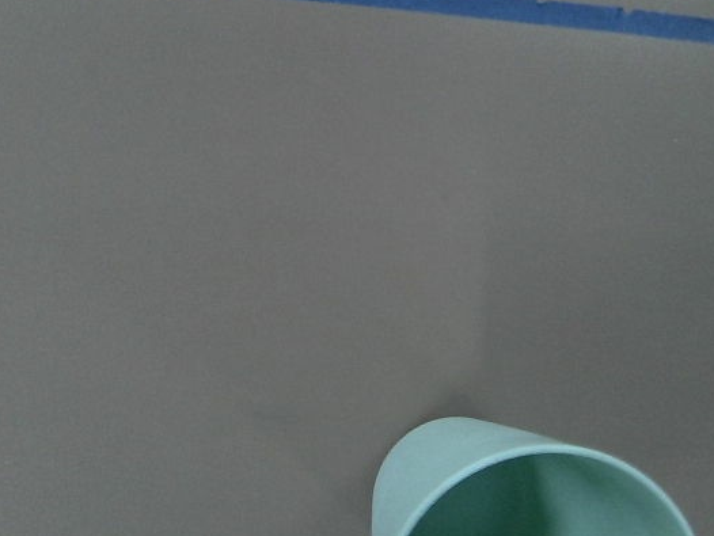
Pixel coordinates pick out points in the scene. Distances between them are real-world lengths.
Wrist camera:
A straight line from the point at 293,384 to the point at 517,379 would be 80 mm long.
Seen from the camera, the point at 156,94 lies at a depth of 220 mm.
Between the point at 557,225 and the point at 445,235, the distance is 41 mm.
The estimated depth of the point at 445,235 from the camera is 227 mm.
